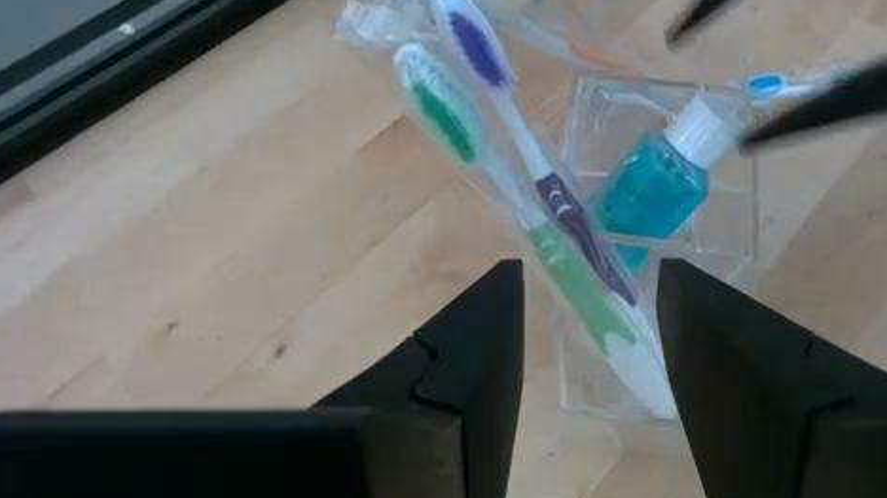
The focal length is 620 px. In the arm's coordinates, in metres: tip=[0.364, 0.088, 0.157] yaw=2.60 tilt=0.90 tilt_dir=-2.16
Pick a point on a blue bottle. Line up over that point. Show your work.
Blue bottle: pixel (651, 192)
Going straight down, the gripper lands at: (535, 431)
Gap right in the picture ≈ 0.043 m
Gap up in the picture ≈ 0.081 m
Picture right, in the arm's axes = (cos(yaw), sin(yaw)) = (cos(2.60), sin(2.60)) = (-0.857, 0.516)
Picture up, in the arm's axes = (-sin(yaw), cos(yaw)) = (-0.516, -0.857)
Move = gap right * picture right + gap up * picture up = 0.043 * (-0.857, 0.516) + 0.081 * (-0.516, -0.857) = (-0.079, -0.047) m
Goal = tip + move = (0.364, 0.088) + (-0.079, -0.047) = (0.285, 0.041) m
Length of the move = sqrt((-0.079)^2 + (-0.047)^2) = 0.092 m
Already lined up (within 0.02 m)? 0.092 >= 0.02, so no
